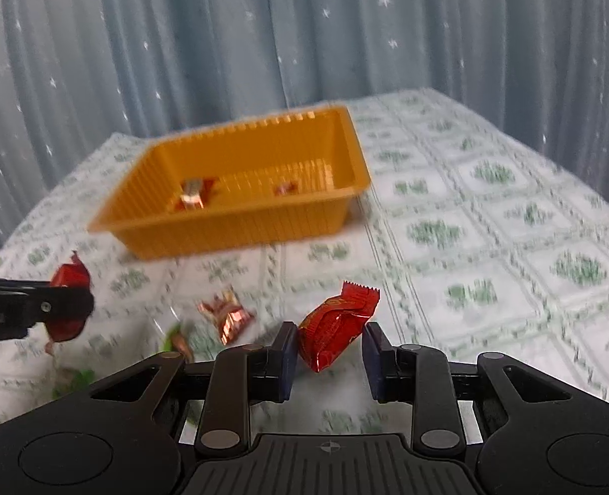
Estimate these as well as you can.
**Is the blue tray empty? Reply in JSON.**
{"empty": false, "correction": "The tray is orange-yellow, not blue, and has small wrapped items in it."}

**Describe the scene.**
A black gripper in the foreground is at a shiny red wrapped item, and another black gripper at the left edge holds a red item. More small wrapped items lie on a white cloth with green leafy prints, and an orange-yellow tray behind them holds a few. A grey-blue curtain with small star-like marks hangs in the background.

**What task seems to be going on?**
Grippers seem to be picking up small wrapped items from the table and putting them in the tray.

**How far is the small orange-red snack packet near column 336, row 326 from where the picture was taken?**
5.6 inches

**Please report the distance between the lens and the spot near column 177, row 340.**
10.0 inches

